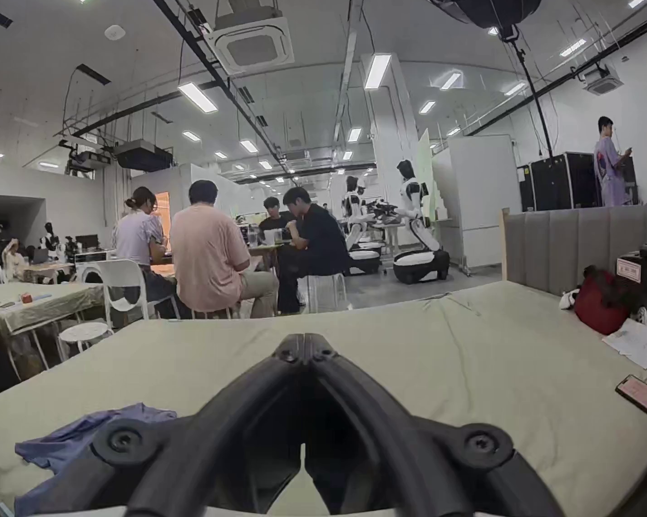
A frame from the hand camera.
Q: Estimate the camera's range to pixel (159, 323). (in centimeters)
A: Close to 111.2 cm.
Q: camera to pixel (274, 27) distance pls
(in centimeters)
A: I'd estimate 214.3 cm.
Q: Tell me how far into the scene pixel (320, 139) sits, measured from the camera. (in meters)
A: Somewhere near 8.419 m.
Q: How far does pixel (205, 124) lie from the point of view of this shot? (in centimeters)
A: 645.9 cm or so.
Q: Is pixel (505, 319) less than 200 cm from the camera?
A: Yes.
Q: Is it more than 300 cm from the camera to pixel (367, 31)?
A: Yes.
